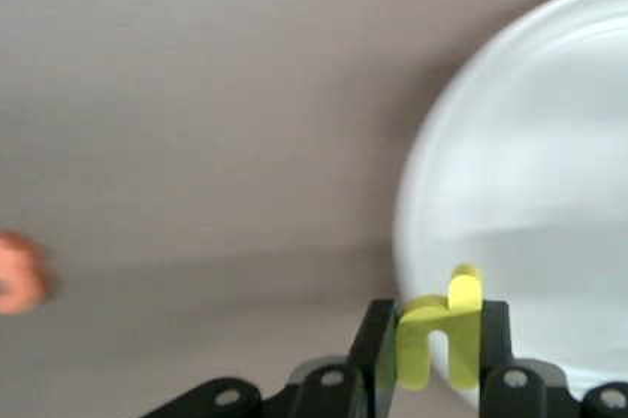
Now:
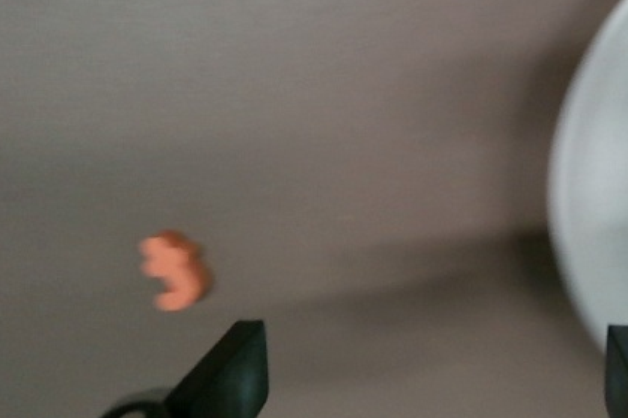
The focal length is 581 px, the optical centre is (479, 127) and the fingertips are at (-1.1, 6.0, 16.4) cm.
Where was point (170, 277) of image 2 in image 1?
[7, 280]
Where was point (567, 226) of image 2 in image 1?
[416, 227]
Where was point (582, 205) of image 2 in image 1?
[436, 208]
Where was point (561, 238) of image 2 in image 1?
[407, 238]
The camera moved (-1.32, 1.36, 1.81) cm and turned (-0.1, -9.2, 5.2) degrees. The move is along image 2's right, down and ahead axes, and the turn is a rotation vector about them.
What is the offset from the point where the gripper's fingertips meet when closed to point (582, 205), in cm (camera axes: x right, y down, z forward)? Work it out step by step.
In image 1: (436, 208)
Lens distortion: small
Corrected for the turn = (436, 208) rotated by (0.1, 9.2, -5.2) degrees = (537, 206)
Shift in x = 537 - 582 = -45 px
Pixels from centre = 537 - 479 = 58 px
Depth = (focal length * move right - pixels from centre * move ahead) / shift = (581 * (-1.32) - 58 * 1.81) / (-45) = (-766.92 - 104.98) / (-45) = -871.9 / (-45) = 19.4 cm
Right of the camera = (x - centre x) * depth / focal length = (582 - 479) * 19.4 / 581 = 3.4 cm
Down from the camera = (y - centre y) * depth / focal length = (205 - 127) * 19.4 / 581 = 2.6 cm
Offset = (right, down, depth) - fingertips = (3.4, 2.6, 19.4) - (-1.1, 6.0, 16.4) = (4.5, -3.4, 3.0) cm
Between the fingers? no
